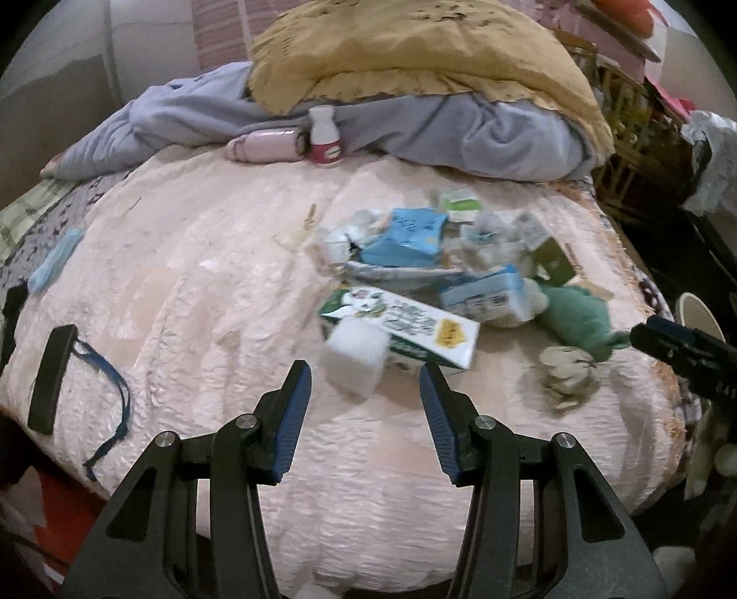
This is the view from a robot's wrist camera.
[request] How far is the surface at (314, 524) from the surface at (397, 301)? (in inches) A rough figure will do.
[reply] 7 inches
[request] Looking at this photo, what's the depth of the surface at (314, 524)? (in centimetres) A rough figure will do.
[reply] 14 centimetres
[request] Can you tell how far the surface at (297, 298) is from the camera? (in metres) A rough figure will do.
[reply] 0.25 metres
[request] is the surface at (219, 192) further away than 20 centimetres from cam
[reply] Yes
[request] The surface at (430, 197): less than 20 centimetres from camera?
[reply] No
